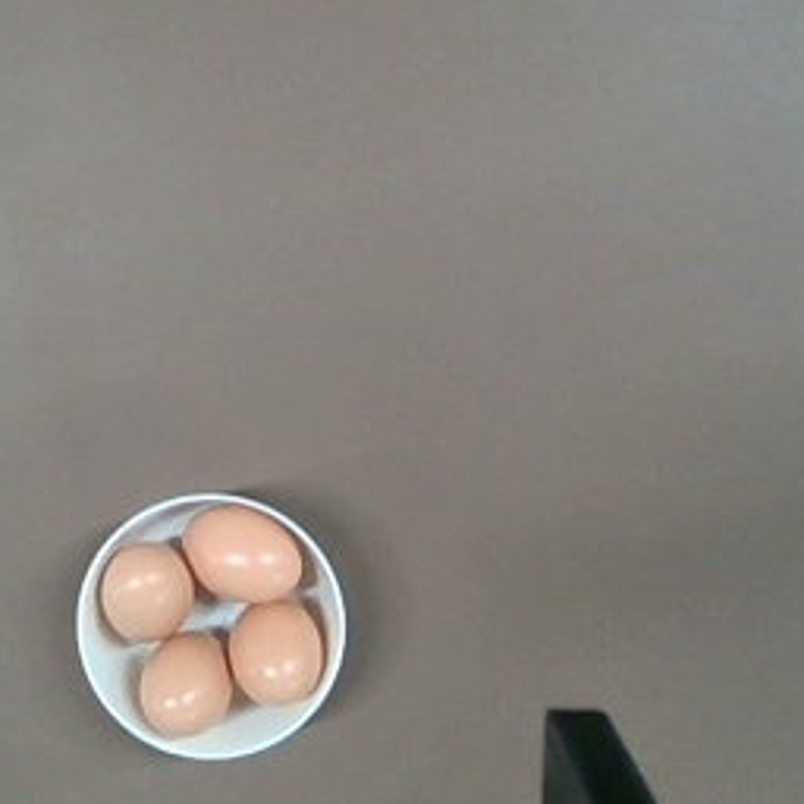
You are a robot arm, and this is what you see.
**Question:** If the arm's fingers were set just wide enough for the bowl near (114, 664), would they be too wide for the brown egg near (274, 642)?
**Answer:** Yes

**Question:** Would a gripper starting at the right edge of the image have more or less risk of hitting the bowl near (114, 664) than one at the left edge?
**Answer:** Less

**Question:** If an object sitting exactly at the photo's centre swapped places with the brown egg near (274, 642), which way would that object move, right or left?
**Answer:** Left

